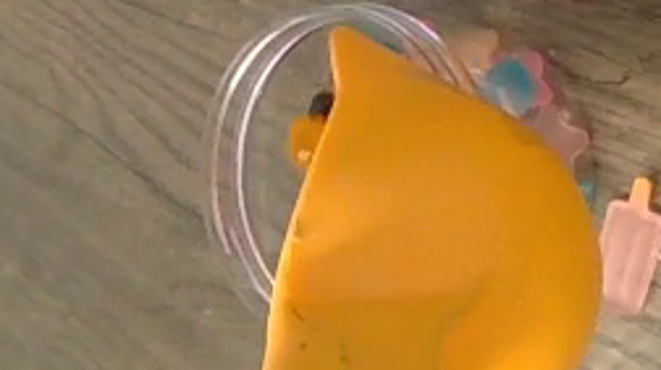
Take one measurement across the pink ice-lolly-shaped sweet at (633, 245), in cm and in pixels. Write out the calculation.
Real size ≈ 3.3 cm
Edge pixels: (633, 182), (633, 313)
Size in the image = 313 − 182 = 131 px
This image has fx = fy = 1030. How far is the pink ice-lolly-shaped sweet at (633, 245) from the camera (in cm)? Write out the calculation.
Depth = focal length × real size ÷ size in the image = 1030 × 3.3 ÷ 131 = 25.9 cm
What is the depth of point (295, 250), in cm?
12.8
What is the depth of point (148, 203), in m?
0.391
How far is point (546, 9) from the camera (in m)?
0.275
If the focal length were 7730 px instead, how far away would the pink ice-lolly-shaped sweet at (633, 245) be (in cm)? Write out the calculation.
Depth = focal length × real size ÷ size in the image = 7730 × 3.3 ÷ 131 = 194.7 cm
